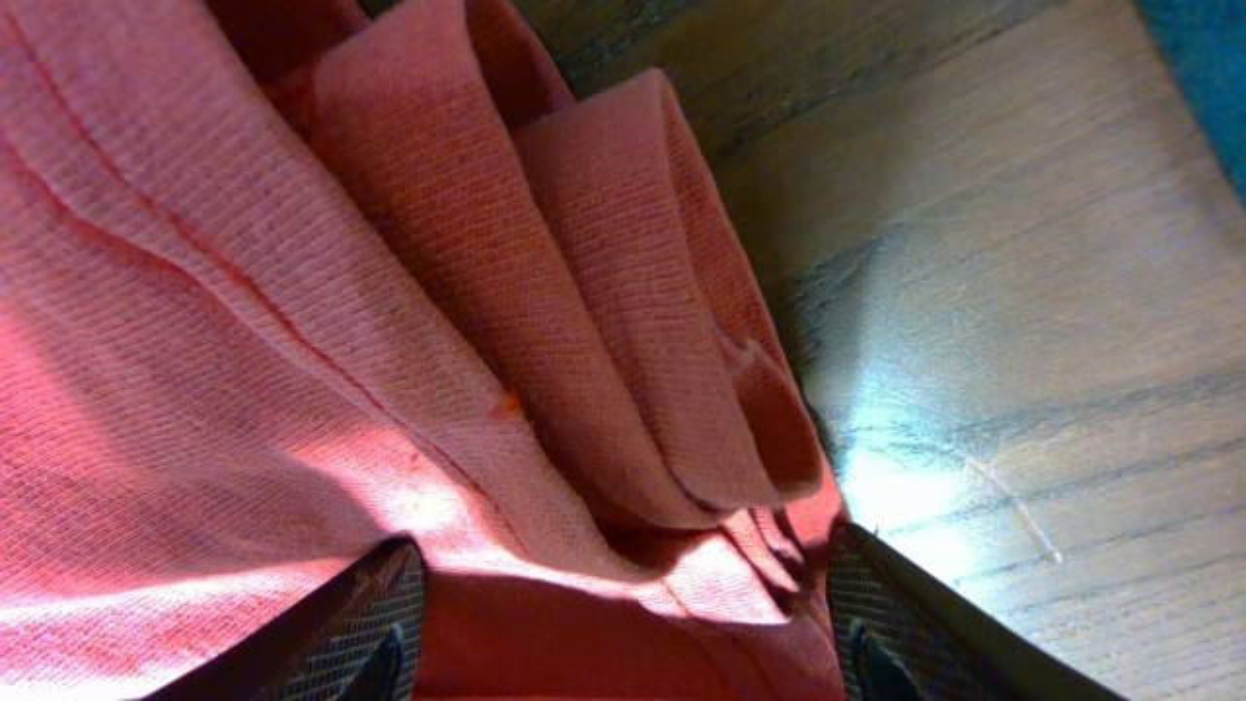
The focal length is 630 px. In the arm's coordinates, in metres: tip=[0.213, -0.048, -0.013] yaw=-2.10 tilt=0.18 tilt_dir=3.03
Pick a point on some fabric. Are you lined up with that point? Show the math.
Fabric: at (382, 318)
Where the gripper would land: (616, 579)
Error right in the image ≈ -0.023 m
Error up in the image ≈ 0.049 m
Image right, in the arm's axes = (cos(yaw), sin(yaw)) = (cos(-2.10), sin(-2.10)) = (-0.505, -0.863)
Image up, in the arm's axes = (-sin(yaw), cos(yaw)) = (0.863, -0.505)
Move = error right × image right + error up × image up = -0.023 × (-0.505, -0.863) + 0.049 × (0.863, -0.505) = (0.054, -0.005) m
Target = tip + move = (0.213, -0.048) + (0.054, -0.005) = (0.267, -0.053) m
Length of the move = √(0.054² + (-0.005)²) = 0.054 m
Lined up (within 0.02 m)? 0.054 ≥ 0.02, so no
